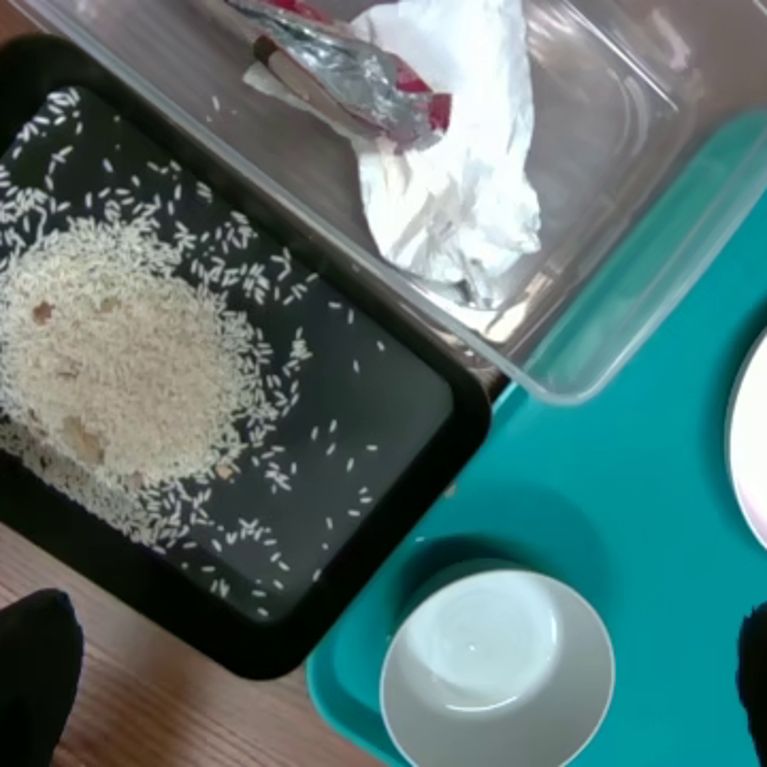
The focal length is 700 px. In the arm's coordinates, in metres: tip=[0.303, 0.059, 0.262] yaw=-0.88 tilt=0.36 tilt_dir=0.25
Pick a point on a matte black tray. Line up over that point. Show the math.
Matte black tray: at (380, 397)
Going straight down, the gripper lands at: (328, 383)
Gap right in the picture ≈ 0.027 m
Gap up in the picture ≈ -0.008 m
Picture right, in the arm's axes = (cos(yaw), sin(yaw)) = (cos(-0.88), sin(-0.88)) = (0.637, -0.771)
Picture up, in the arm's axes = (-sin(yaw), cos(yaw)) = (0.771, 0.637)
Move = gap right × picture right + gap up × picture up = 0.027 × (0.637, -0.771) + (-0.008) × (0.771, 0.637) = (0.011, -0.026) m
Target = tip + move = (0.303, 0.059) + (0.011, -0.026) = (0.314, 0.033) m
Length of the move = √(0.011² + (-0.026)²) = 0.028 m
Lined up before the move (within 0.02 m)? 0.028 ≥ 0.02, so no
